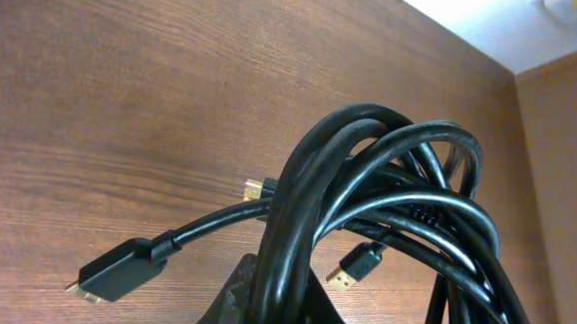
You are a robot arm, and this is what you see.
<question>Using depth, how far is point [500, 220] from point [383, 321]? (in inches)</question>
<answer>Roughly 14.5 inches.</answer>
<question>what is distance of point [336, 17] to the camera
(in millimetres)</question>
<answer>It's 480 millimetres away.</answer>
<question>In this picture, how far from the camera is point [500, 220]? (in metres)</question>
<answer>Around 0.620 metres.</answer>
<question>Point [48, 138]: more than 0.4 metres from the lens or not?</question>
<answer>no</answer>
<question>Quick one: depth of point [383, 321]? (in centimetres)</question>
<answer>It's 40.4 centimetres away.</answer>
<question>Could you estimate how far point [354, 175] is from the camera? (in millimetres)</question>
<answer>That's 89 millimetres.</answer>
